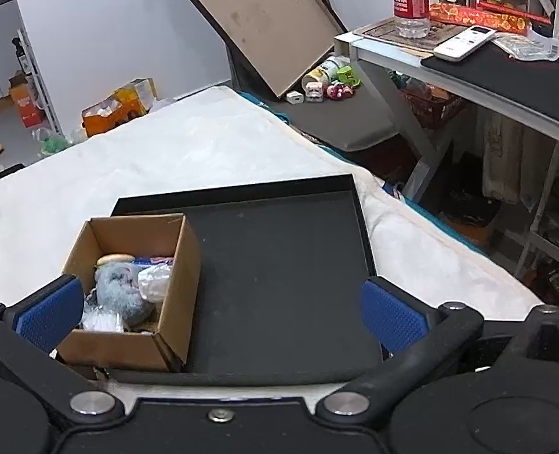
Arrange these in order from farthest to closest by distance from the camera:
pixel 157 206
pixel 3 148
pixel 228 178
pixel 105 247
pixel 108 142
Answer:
pixel 3 148, pixel 108 142, pixel 228 178, pixel 157 206, pixel 105 247

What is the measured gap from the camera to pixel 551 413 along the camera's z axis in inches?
2.09

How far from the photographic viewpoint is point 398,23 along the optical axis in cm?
64.6

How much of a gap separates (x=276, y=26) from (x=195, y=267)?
786 mm

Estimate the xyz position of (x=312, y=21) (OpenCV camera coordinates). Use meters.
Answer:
(0.109, -0.585, 1.142)

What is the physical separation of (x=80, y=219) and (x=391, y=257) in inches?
22.20

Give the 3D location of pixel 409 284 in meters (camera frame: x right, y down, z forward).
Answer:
(0.179, 0.082, 0.572)

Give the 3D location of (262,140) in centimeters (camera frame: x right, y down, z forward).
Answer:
(-3.5, -18.2, 89.4)

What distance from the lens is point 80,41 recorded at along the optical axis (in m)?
1.602

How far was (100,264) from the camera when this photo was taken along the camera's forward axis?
0.583m

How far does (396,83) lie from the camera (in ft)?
2.629

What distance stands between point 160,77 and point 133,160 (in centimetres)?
116.1

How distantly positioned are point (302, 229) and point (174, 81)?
5.095 feet

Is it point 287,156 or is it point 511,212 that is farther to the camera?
point 511,212

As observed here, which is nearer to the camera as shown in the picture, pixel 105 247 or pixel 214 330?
pixel 214 330

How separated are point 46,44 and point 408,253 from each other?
5.548ft

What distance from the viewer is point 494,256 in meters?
1.133

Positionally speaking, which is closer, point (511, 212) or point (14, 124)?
point (511, 212)

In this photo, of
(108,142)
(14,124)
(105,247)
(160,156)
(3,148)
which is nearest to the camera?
(105,247)

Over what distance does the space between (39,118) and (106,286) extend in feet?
6.914

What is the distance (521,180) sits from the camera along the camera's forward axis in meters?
0.820

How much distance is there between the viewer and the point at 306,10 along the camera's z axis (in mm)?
1131

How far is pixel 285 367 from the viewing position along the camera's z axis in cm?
50.2
